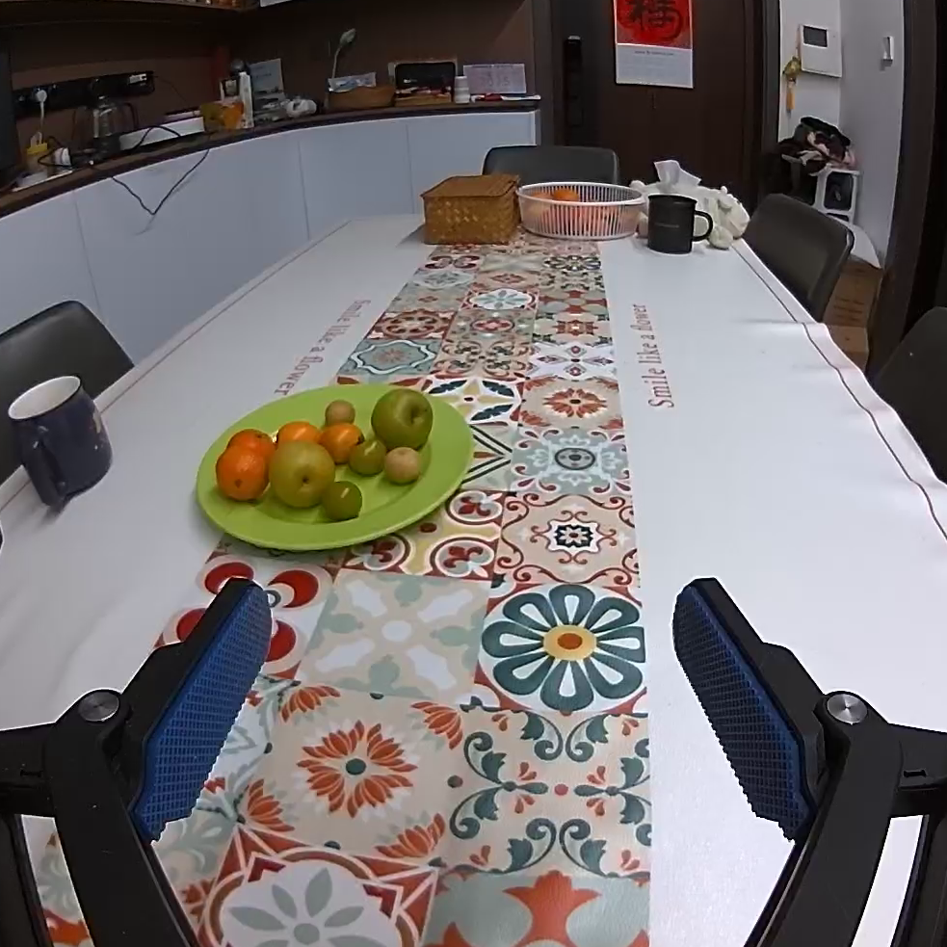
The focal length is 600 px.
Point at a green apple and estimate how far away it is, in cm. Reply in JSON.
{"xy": [402, 417], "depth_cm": 46.4}
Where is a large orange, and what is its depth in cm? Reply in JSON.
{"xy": [241, 465], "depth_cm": 40.9}
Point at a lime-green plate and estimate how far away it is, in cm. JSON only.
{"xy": [273, 526], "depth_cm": 39.5}
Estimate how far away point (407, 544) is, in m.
0.398
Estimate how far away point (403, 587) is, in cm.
36.6
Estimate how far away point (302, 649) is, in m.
0.322
